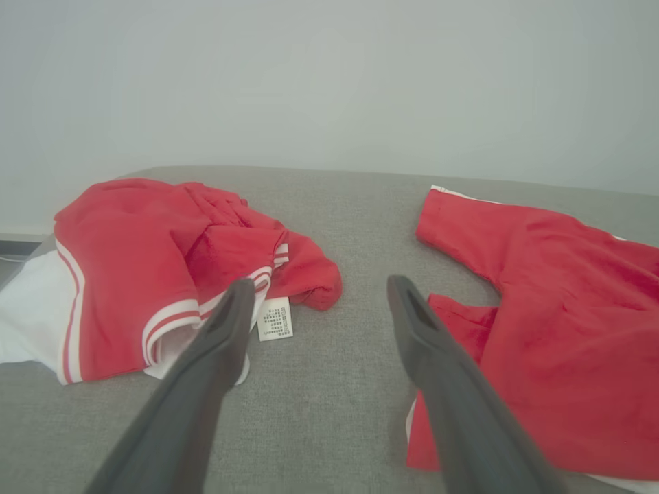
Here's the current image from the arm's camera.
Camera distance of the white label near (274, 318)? The depth at the white label near (274, 318) is 10.1 in.
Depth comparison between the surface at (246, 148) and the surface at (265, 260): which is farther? Between the surface at (246, 148) and the surface at (265, 260), the object deeper in the scene is the surface at (246, 148).
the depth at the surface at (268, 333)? Relative to the camera, the surface at (268, 333) sits at a depth of 10.0 in.
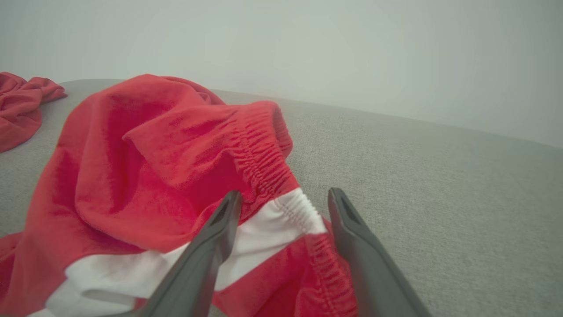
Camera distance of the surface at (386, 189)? The depth at the surface at (386, 189) is 7.6 in.
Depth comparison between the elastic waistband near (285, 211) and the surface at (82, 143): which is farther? Between the elastic waistband near (285, 211) and the surface at (82, 143), the object deeper in the scene is the surface at (82, 143).
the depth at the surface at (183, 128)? Relative to the camera, the surface at (183, 128) sits at a depth of 4.4 in.
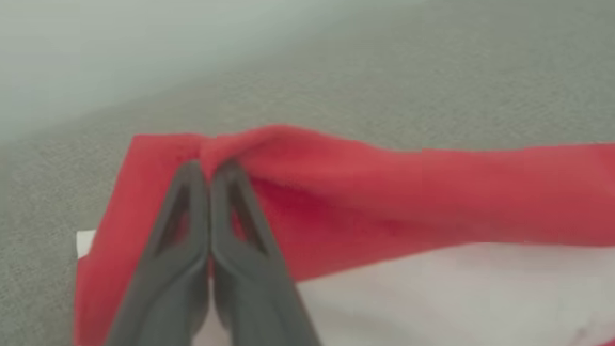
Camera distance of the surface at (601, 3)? The depth at the surface at (601, 3) is 23.6 in.
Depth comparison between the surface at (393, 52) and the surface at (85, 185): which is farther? Between the surface at (393, 52) and the surface at (85, 185), the object deeper in the scene is the surface at (393, 52).
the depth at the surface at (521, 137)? Relative to the camera, the surface at (521, 137) sits at a depth of 14.3 in.
